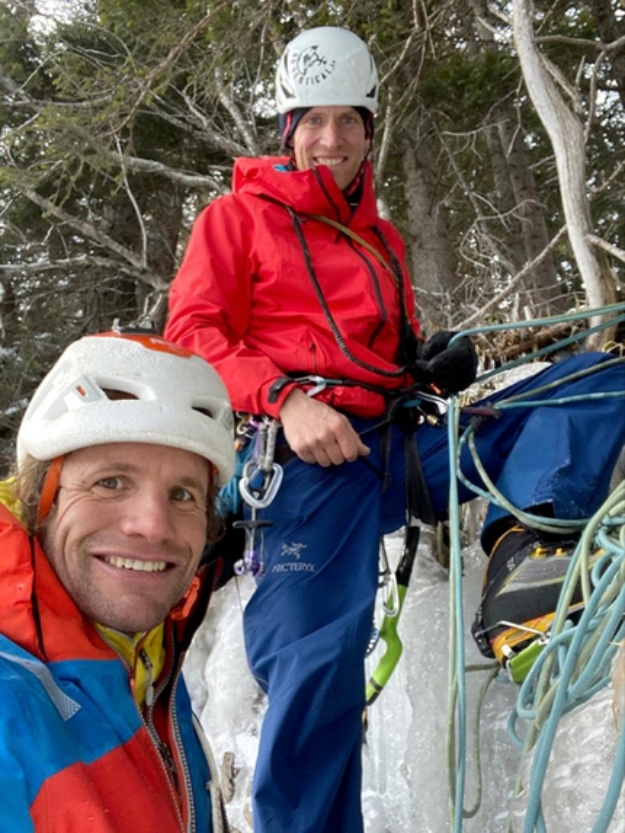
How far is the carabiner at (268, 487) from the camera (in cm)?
238.1
